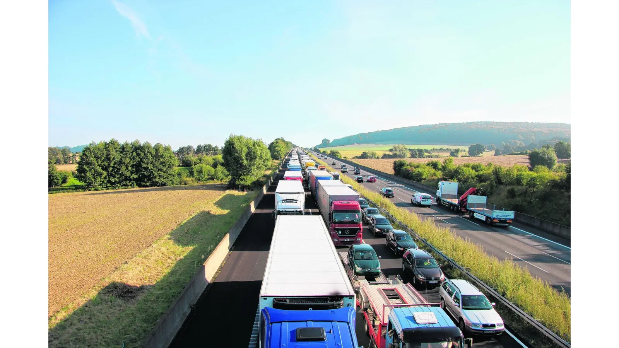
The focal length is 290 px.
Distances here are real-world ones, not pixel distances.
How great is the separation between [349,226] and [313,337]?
44.3ft

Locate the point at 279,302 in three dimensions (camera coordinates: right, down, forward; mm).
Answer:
(-845, 3682, 8148)

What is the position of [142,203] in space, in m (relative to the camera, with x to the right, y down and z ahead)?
(-23.17, 4.15, 39.53)

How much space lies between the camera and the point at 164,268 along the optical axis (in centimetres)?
1731

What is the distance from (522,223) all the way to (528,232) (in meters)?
3.58

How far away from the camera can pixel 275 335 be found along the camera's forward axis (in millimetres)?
6840

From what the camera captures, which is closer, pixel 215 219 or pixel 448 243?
pixel 448 243

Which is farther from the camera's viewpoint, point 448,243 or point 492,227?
point 492,227

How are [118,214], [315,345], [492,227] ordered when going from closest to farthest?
1. [315,345]
2. [492,227]
3. [118,214]

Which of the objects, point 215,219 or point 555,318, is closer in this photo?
point 555,318

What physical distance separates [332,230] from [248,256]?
589cm

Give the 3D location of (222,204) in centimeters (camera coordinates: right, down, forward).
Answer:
(-1143, 403, 3741)

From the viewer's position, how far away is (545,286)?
543 inches

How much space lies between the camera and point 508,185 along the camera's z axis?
37.4m

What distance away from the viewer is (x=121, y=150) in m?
60.0

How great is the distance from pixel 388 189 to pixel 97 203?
4190 cm

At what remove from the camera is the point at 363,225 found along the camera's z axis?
86.5ft

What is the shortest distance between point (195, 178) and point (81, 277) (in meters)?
56.0

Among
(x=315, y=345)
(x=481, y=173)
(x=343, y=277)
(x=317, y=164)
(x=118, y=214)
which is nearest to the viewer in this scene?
(x=315, y=345)

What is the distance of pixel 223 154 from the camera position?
48094mm

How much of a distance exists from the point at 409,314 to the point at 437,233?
12783mm

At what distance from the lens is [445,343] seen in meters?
7.57

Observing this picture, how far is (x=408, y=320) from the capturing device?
8.27 meters
